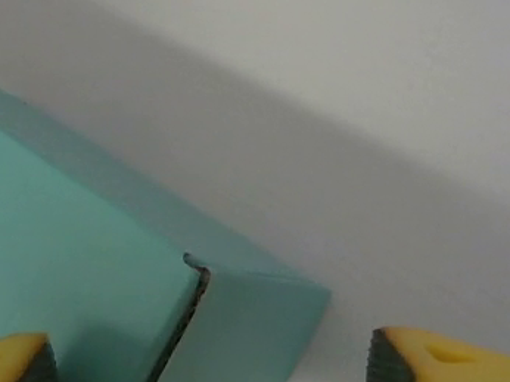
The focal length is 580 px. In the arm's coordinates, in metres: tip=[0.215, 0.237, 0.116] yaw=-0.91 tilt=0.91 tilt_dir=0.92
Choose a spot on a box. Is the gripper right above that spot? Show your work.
Box: pixel (0, 216)
Spot straight below the gripper: (222, 361)
Gap right in the picture ≈ -0.038 m
Gap up in the picture ≈ 0.026 m
Picture right, in the arm's axes = (cos(yaw), sin(yaw)) = (cos(-0.91), sin(-0.91)) = (0.614, -0.790)
Picture up, in the arm's axes = (-sin(yaw), cos(yaw)) = (0.790, 0.614)
Move = gap right × picture right + gap up × picture up = -0.038 × (0.614, -0.790) + 0.026 × (0.790, 0.614) = (-0.003, 0.046) m
New position = tip + move = (0.215, 0.237) + (-0.003, 0.046) = (0.212, 0.283) m
Distance to move = √((-0.003)² + 0.046²) = 0.046 m
Lined up (within 0.02 m)? 0.046 ≥ 0.02, so no
